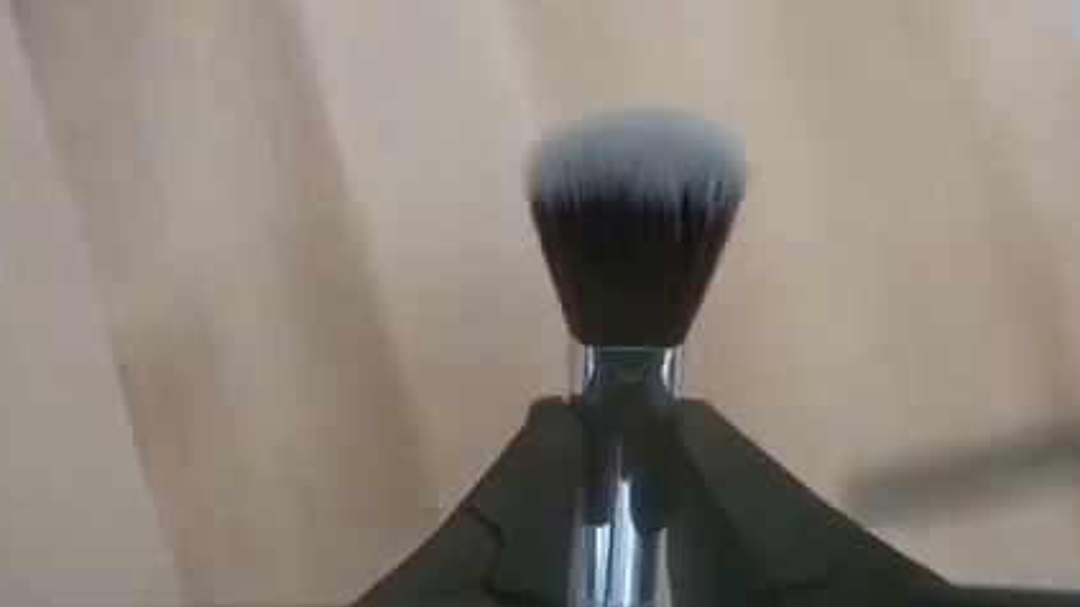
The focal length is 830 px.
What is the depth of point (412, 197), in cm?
16.6
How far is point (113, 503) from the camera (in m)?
0.155
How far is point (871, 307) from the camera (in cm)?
17.5
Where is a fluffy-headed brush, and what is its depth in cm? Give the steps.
Pixel: (634, 169)
Edge pixels: (537, 229), (731, 229)
Size in pixels = 731 - 537 = 194 px
Real size ≈ 2.2 cm
Distance = focal length · real size / size in pixels = 830 · 2.2 / 194 = 9.4 cm
